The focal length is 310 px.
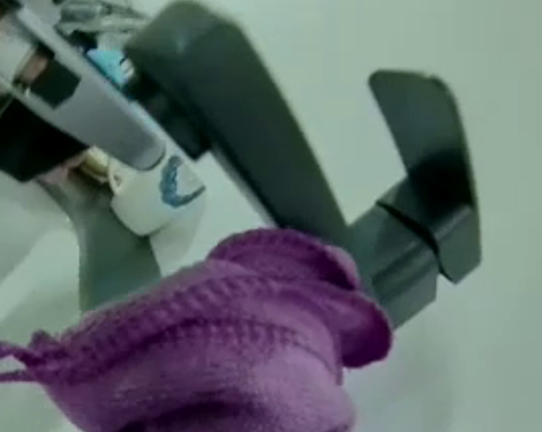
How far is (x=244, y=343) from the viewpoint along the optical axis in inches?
2.47

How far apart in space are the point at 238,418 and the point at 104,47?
1.245m

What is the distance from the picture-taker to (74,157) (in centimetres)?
16.2

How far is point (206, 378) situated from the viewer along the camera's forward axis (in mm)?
57

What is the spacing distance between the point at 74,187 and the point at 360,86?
323 mm

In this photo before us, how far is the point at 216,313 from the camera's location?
6.4 cm

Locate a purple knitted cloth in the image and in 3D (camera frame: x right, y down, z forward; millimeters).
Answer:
(216, 370), at (-11, 32, 58)

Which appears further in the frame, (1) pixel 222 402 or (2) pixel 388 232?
(2) pixel 388 232

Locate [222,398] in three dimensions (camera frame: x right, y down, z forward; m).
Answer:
(-0.009, 0.038, 0.057)

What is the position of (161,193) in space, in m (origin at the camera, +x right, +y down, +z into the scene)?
(-0.113, -0.027, 0.314)

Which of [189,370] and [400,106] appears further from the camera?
[400,106]

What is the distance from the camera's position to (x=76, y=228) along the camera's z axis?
24.8cm

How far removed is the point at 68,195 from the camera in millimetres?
265

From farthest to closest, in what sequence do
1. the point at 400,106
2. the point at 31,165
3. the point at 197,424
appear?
1. the point at 31,165
2. the point at 400,106
3. the point at 197,424

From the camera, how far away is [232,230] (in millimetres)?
295

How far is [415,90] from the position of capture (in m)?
0.103

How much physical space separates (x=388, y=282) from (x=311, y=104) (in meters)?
0.293
